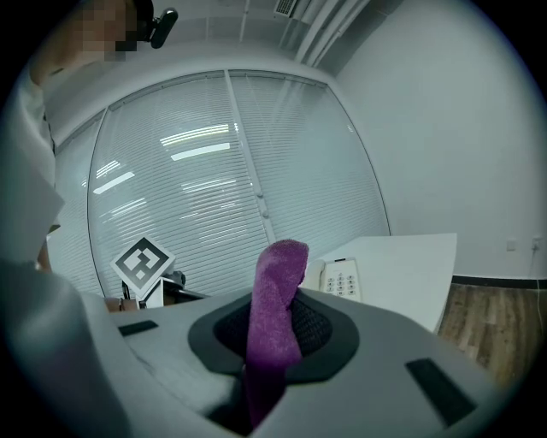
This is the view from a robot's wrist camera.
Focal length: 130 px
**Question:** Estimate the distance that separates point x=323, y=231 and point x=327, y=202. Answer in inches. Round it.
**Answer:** I get 8 inches.

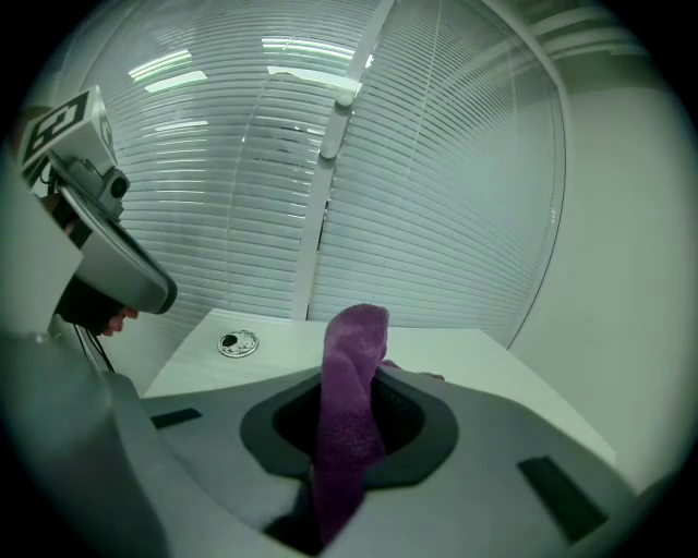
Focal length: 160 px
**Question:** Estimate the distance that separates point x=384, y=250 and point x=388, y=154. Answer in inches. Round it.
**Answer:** I get 8 inches.

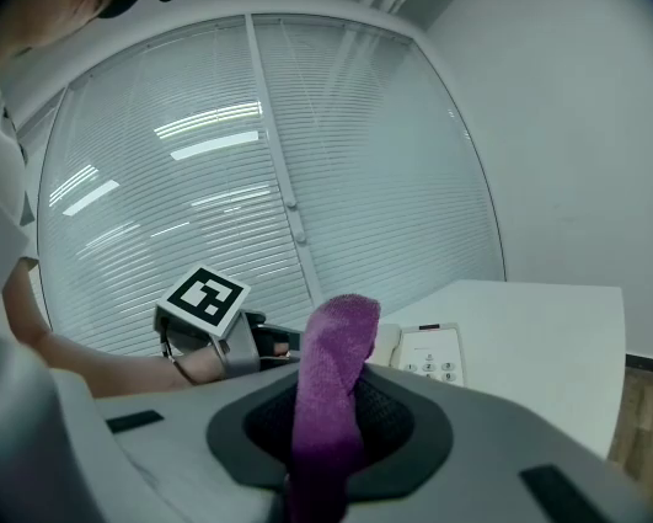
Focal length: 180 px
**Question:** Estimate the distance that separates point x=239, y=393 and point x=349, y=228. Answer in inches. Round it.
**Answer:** I get 24 inches.

